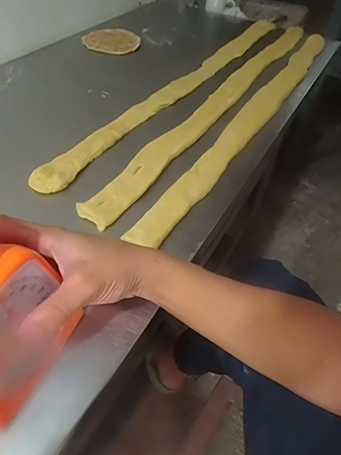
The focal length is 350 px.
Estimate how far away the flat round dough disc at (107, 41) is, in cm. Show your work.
Edges: (81, 40), (141, 40)
Physical size ≈ 14.4 cm
Size in pixels = 141 − 81 = 60 px
Depth = focal length × physical size ÷ size in pixels = 350 × 14.4 ÷ 60 = 84.0 cm
